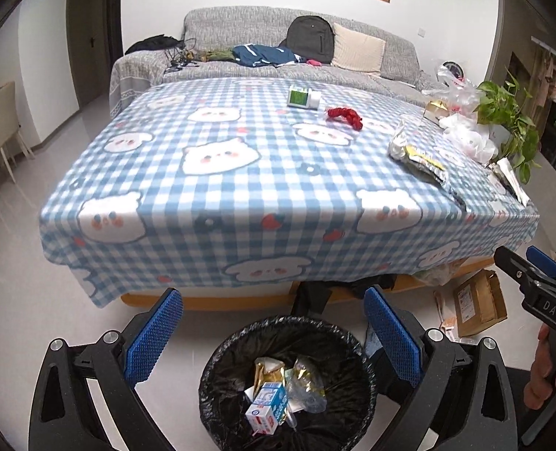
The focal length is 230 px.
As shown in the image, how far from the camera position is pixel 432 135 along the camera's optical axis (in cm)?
48.7

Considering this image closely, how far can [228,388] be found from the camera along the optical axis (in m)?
0.334

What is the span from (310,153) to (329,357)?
35.7 centimetres

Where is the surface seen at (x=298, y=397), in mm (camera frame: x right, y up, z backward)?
(47, -372, -384)

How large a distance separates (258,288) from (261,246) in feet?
0.646

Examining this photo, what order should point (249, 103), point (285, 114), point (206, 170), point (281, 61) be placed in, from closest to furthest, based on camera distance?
point (206, 170), point (285, 114), point (249, 103), point (281, 61)

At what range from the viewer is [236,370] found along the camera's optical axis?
0.372 m

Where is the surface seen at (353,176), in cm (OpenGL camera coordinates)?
(10.1, 6.5, -28.4)

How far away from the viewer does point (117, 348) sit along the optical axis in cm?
5.7

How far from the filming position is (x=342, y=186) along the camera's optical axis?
0.874ft

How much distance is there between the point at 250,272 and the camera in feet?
1.041

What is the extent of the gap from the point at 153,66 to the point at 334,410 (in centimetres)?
148.7

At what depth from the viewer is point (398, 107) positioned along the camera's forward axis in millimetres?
607

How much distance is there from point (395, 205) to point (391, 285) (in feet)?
1.079

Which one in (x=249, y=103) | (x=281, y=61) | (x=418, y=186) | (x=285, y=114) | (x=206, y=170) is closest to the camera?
(x=206, y=170)

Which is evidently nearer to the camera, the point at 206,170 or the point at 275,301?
the point at 206,170

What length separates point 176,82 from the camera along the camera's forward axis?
0.571 metres

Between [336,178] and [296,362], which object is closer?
[336,178]

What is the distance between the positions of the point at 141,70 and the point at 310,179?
116.4 centimetres

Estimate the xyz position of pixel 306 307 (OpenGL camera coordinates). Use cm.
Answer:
(6.2, -17.3, -45.3)

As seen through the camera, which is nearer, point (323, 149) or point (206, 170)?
point (206, 170)

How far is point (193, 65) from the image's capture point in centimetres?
100.3

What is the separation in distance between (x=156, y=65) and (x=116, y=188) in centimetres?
106.1
